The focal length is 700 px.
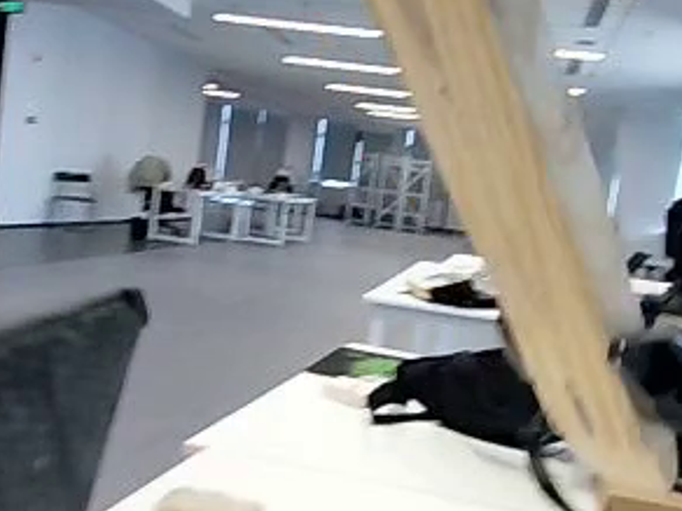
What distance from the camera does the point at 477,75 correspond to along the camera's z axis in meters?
0.146

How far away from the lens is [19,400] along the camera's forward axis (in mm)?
72

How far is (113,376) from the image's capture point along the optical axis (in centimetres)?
8.9

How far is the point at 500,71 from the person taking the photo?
0.145 m

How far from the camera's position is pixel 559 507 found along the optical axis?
0.757m

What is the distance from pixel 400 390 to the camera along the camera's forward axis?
998 mm

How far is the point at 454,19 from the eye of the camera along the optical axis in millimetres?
144

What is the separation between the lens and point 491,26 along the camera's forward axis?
144 millimetres

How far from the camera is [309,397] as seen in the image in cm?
102.6
